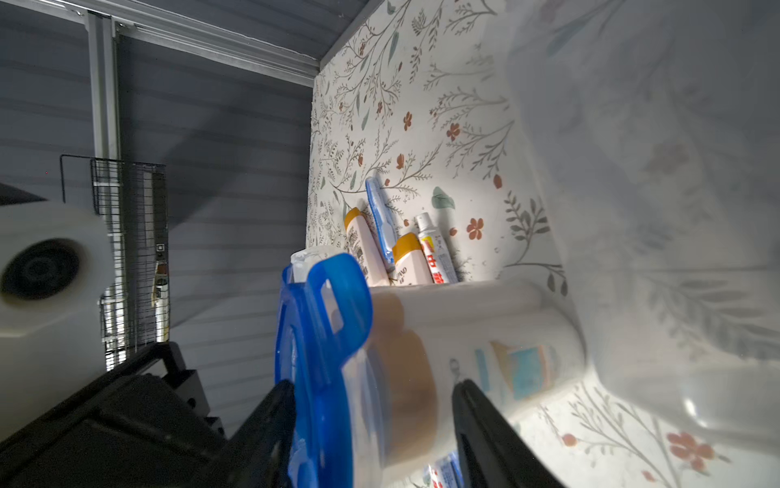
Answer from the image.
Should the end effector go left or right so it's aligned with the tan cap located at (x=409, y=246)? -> right
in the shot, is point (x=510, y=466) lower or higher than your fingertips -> Point (x=510, y=466) is lower in the shot.
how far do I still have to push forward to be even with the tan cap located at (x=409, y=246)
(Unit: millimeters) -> That'd be 163 mm.
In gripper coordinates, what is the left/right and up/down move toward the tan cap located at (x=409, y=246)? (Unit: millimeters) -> Shift 27 mm to the right and 31 mm down.
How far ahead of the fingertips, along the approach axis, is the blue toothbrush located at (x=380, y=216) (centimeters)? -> About 23.4 cm along the axis.
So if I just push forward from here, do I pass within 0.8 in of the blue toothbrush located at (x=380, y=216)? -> No.
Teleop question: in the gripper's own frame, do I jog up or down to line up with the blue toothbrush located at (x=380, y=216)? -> Shift down.
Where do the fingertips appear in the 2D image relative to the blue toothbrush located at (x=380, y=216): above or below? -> In the 2D image, the fingertips are below the blue toothbrush located at (x=380, y=216).
